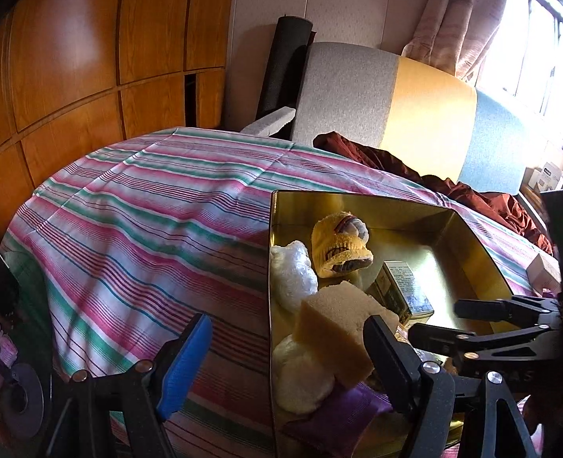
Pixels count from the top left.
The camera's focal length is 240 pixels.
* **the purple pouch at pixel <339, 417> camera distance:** 114 mm.
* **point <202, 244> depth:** 272 mm.
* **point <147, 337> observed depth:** 173 mm.
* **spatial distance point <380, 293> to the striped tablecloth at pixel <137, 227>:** 309 mm.
